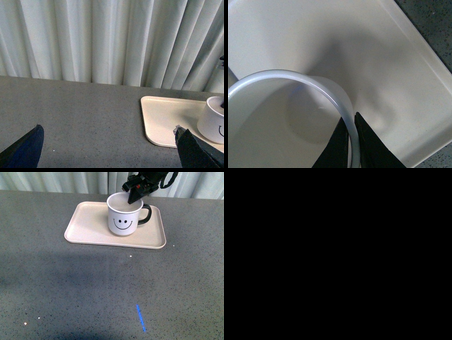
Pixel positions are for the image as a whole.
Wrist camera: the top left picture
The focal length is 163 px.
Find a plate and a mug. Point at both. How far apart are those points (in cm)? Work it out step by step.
Plate: pixel (162, 119), depth ≈ 49.3 cm
Mug: pixel (212, 125), depth ≈ 37.9 cm
Difference in the image plane ≈ 6.9 cm
Depth difference = 49.3 - 37.9 = 11.4 cm
Total distance = sqrt(difference in the image plane^2 + depth difference^2) = sqrt(6.9^2 + 11.4^2) = 13.3 cm
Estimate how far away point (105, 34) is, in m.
0.568
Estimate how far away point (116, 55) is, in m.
0.630
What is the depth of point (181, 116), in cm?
50.7
